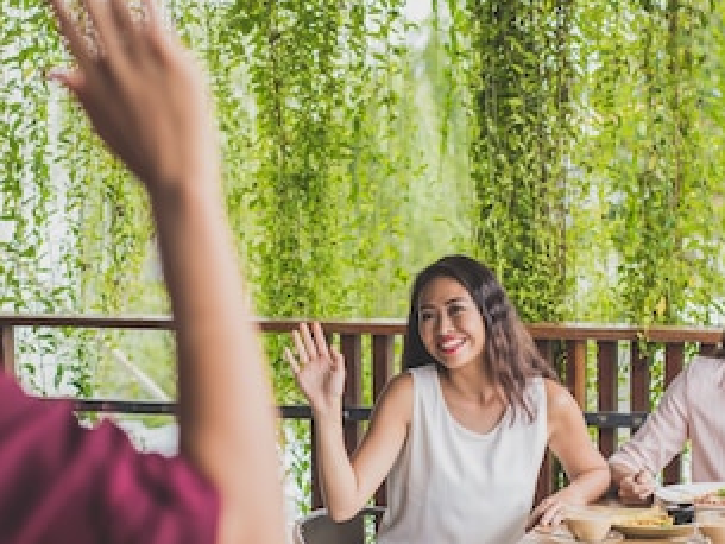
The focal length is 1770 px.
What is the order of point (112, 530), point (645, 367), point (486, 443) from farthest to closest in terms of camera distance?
1. point (645, 367)
2. point (486, 443)
3. point (112, 530)

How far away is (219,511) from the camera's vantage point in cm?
93

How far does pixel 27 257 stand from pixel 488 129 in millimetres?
1719

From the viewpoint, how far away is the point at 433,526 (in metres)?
3.88

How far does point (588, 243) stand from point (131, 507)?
4368mm

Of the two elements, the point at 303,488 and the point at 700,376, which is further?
the point at 303,488

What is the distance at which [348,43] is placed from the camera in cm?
557

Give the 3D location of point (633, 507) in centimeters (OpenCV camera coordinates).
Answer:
(57, 49, 373)

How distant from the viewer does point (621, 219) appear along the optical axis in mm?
5157

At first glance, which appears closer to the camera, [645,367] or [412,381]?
[412,381]

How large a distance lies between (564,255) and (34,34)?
6.58 feet

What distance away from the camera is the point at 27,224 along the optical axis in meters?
6.01

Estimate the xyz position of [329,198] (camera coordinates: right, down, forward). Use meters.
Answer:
(-0.10, -0.23, 5.54)

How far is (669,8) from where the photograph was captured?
5131 mm

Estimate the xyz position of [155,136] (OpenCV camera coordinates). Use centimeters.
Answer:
(-11, -7, 95)

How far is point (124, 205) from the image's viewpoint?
5.93 meters

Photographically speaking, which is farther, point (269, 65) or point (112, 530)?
point (269, 65)

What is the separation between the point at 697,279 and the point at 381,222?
1.02m

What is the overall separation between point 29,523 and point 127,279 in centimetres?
511

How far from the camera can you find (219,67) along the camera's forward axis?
18.8 ft

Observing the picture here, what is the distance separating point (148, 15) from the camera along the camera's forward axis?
99 centimetres

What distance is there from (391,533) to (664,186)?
5.37 feet

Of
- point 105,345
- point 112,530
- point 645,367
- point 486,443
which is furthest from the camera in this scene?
point 105,345
